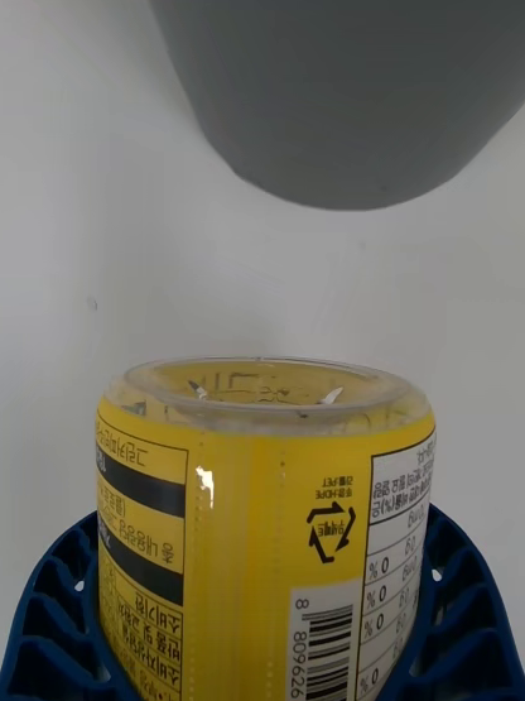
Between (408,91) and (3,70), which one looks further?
(3,70)

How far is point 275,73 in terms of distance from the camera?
0.484 feet

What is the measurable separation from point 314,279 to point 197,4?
0.380ft

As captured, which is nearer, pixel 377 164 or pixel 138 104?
pixel 377 164

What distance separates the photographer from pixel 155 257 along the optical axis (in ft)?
0.749

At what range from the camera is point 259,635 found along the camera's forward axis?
0.228 ft

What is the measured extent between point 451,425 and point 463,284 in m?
0.063

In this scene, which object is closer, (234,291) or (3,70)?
(234,291)

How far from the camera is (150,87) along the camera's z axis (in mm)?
248

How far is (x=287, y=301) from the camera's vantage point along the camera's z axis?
0.221 m

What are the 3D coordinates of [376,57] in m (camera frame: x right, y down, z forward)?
(0.031, -0.078, 0.129)

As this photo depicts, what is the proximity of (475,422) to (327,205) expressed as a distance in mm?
114

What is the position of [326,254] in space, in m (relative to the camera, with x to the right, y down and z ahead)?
(0.029, -0.044, 0.225)

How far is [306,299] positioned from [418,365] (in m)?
0.056

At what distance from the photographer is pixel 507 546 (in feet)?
0.643

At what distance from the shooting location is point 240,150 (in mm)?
212

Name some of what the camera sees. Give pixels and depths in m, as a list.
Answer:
- PET bottle (265,537): 0.068 m

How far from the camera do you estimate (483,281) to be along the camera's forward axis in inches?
8.65
